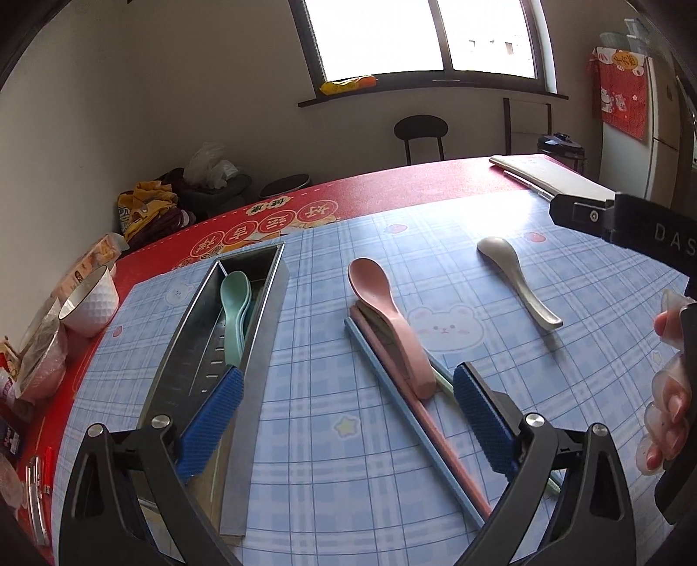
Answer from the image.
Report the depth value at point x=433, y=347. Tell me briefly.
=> Roughly 196 millimetres.
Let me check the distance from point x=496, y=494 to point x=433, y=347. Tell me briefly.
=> Approximately 121 millimetres.
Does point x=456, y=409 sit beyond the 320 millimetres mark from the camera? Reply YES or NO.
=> NO.
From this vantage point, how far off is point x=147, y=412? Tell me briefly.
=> Maybe 148 millimetres.
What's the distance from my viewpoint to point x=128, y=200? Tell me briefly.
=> Close to 740 millimetres.
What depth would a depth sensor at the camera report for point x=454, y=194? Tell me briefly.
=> 384 millimetres, roughly.
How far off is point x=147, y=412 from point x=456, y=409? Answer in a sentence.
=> They're about 226 millimetres apart.
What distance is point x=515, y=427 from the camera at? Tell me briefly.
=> Looks like 60 millimetres.
